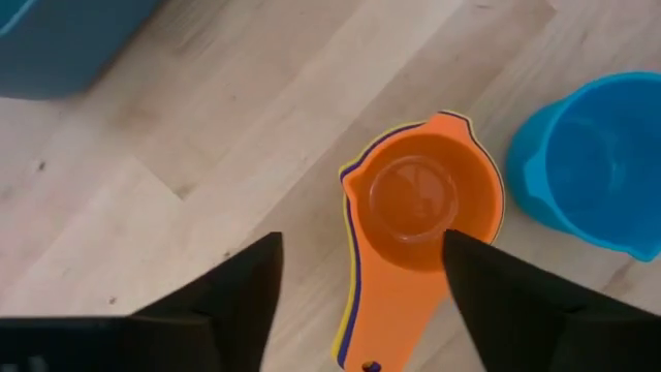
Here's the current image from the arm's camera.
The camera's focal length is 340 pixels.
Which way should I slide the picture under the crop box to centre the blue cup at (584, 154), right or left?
left
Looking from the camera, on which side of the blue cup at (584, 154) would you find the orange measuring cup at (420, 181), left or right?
left
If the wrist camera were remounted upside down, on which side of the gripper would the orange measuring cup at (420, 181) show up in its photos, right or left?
left
